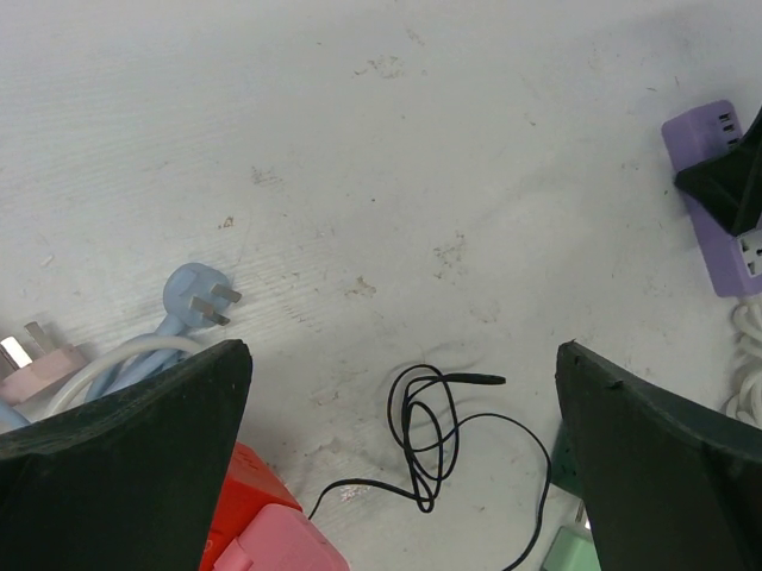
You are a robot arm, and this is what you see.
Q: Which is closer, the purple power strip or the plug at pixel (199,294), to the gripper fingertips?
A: plug
